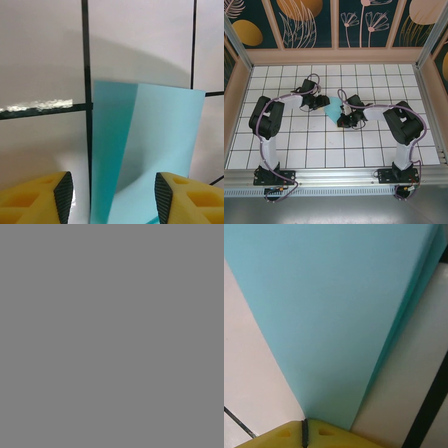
<question>how far r the fingers from the paper at (332,288)
No need to be exact.</question>
<answer>2 inches</answer>
